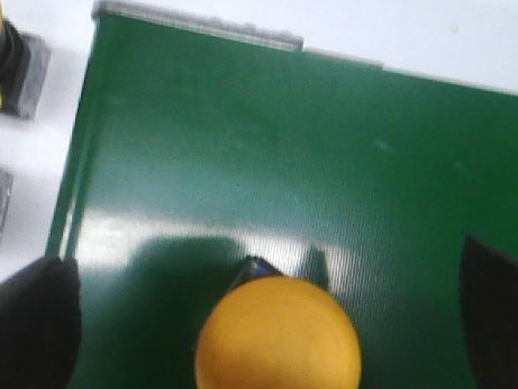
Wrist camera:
The side-to-side move that centers the gripper on the yellow button located at 279,364 is 0.003 meters right.
From the viewpoint of this photo, the yellow button located at 279,364 is 0.121 meters away.
